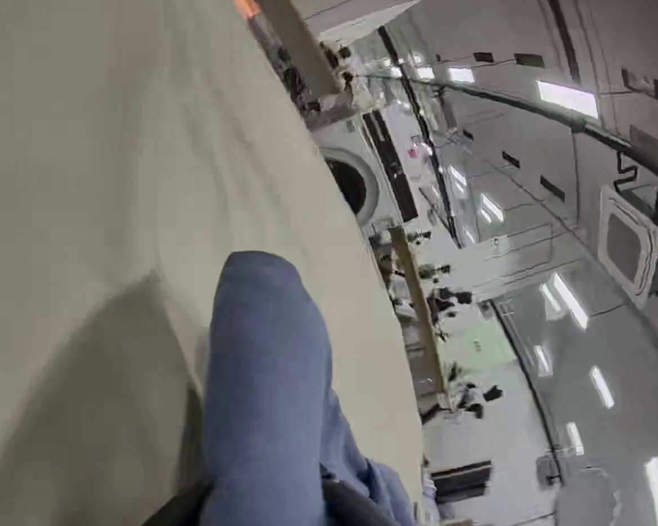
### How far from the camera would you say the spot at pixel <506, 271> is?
Close to 264.8 in.

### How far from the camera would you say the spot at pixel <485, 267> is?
Close to 264.2 in.

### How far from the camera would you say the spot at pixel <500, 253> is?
Close to 262.7 in.

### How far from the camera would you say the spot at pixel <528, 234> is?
Close to 262.4 in.

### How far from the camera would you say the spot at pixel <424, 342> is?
Close to 82.8 in.

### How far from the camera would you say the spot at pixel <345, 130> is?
Close to 53.0 in.

